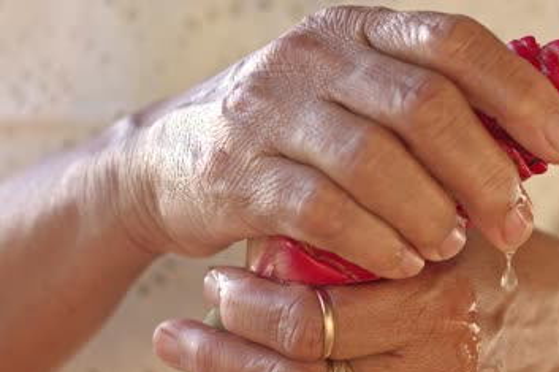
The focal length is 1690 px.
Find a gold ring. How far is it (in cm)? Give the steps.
Position in the image: (327, 320)
Edge pixels: (322, 288), (330, 355)
Size in pixels = √((330 − 322)² + (355 − 288)²) = 67 px
Physical size ≈ 2.0 cm
Depth = focal length × physical size ÷ size in pixels = 1690 × 2.0 ÷ 67 = 50.4 cm
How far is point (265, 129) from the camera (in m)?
0.497
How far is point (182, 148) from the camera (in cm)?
53.1
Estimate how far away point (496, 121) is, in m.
0.483
